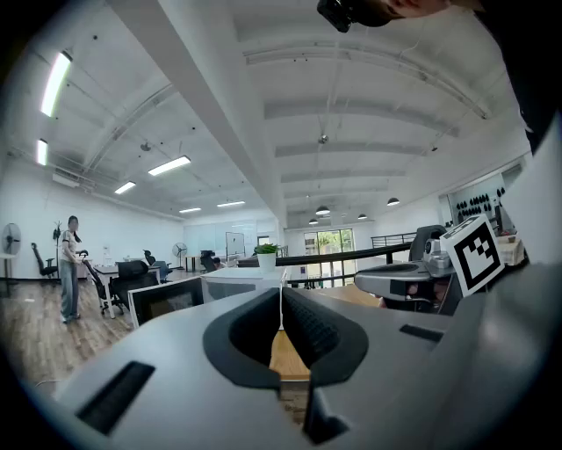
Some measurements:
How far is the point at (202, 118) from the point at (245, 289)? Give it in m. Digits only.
1.36
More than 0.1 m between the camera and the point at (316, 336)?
Nope
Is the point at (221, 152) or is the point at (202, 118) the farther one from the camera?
point at (221, 152)
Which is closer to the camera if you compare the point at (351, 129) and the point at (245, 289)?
point at (245, 289)
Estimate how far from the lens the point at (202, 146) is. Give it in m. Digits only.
3.00
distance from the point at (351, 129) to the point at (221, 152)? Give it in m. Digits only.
3.73
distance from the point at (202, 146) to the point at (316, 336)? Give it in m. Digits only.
4.25
